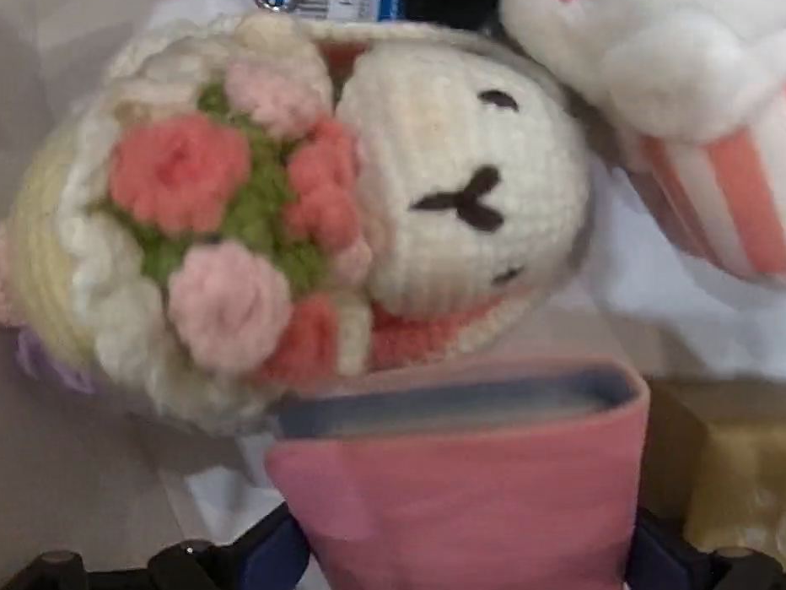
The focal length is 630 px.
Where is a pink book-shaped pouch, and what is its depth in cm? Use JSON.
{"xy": [470, 517], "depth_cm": 10.4}
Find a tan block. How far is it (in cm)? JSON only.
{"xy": [765, 467], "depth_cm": 14.1}
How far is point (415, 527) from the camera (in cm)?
10.5
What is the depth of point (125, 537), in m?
0.14
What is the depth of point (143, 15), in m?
0.13
